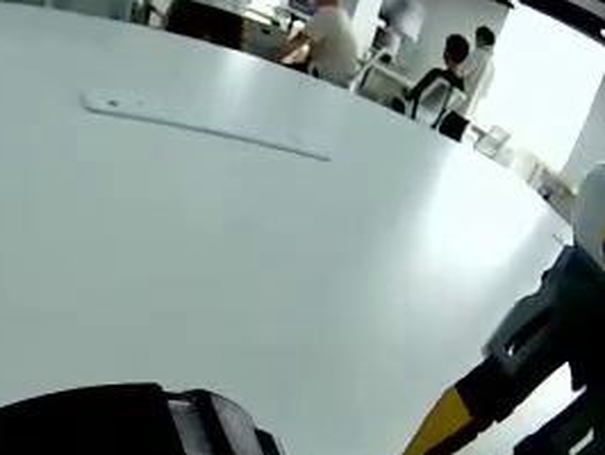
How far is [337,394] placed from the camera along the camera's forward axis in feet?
0.786

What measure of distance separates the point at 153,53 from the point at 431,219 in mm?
485

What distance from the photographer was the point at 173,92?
558 millimetres

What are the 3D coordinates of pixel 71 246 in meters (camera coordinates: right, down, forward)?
(-0.120, 0.010, 0.232)

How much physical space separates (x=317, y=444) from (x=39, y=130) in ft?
0.977

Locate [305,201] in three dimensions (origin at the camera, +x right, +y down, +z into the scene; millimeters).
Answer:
(3, -23, 436)

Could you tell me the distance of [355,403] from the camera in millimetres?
241

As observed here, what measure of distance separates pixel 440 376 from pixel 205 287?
16.8 centimetres

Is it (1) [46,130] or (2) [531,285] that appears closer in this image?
(1) [46,130]

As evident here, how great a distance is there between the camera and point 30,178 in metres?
0.266

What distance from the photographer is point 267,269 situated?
0.307 metres

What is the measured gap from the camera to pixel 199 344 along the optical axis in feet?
0.721

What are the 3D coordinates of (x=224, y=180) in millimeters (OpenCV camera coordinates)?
(-64, -38, 391)

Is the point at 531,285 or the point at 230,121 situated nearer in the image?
the point at 230,121

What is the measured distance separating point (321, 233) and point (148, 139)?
0.549 feet

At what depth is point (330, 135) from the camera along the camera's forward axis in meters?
0.711

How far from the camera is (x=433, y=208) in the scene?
64.4cm

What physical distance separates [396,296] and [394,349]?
6.8cm

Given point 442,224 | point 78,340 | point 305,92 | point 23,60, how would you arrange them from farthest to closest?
point 305,92 > point 442,224 > point 23,60 > point 78,340

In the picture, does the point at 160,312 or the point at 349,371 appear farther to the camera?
the point at 349,371

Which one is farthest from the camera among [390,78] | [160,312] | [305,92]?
[390,78]

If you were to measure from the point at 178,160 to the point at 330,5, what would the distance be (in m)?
3.387

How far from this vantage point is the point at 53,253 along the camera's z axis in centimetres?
22.0
